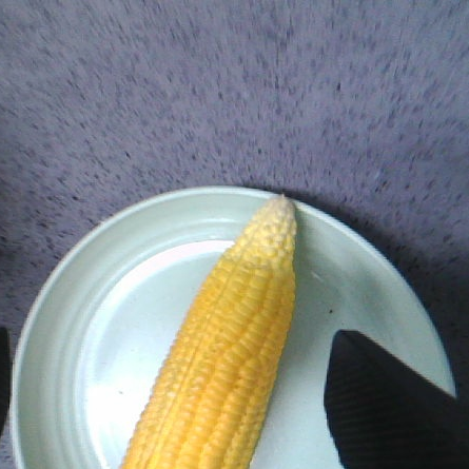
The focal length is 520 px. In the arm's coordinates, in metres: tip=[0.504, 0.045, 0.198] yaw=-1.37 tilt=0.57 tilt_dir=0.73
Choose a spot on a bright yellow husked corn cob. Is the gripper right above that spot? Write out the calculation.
Bright yellow husked corn cob: pixel (192, 443)
Where the gripper would land: (243, 338)
Gap right in the picture ≈ -0.020 m
Gap up in the picture ≈ -0.041 m
Picture right, in the arm's axes = (cos(yaw), sin(yaw)) = (cos(-1.37), sin(-1.37)) = (0.199, -0.980)
Picture up, in the arm's axes = (-sin(yaw), cos(yaw)) = (0.980, 0.199)
Move = gap right × picture right + gap up × picture up = -0.020 × (0.199, -0.980) + (-0.041) × (0.980, 0.199) = (-0.044, 0.011) m
Goal = tip + move = (0.504, 0.045) + (-0.044, 0.011) = (0.460, 0.056) m
Length of the move = √((-0.044)² + 0.011²) = 0.045 m
Lined up (within 0.02 m)? 0.045 ≥ 0.02, so no
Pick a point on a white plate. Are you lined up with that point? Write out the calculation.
White plate: pixel (105, 316)
Where the gripper would land: (243, 338)
Gap right in the picture ≈ -0.076 m
Gap up in the picture ≈ 0.006 m
Picture right, in the arm's axes = (cos(yaw), sin(yaw)) = (cos(-1.37), sin(-1.37)) = (0.199, -0.980)
Picture up, in the arm's axes = (-sin(yaw), cos(yaw)) = (0.980, 0.199)
Move = gap right × picture right + gap up × picture up = -0.076 × (0.199, -0.980) + 0.006 × (0.980, 0.199) = (-0.009, 0.076) m
Goal = tip + move = (0.504, 0.045) + (-0.009, 0.076) = (0.495, 0.121) m
Length of the move = √((-0.009)² + 0.076²) = 0.077 m
Lined up (within 0.02 m)? 0.077 ≥ 0.02, so no
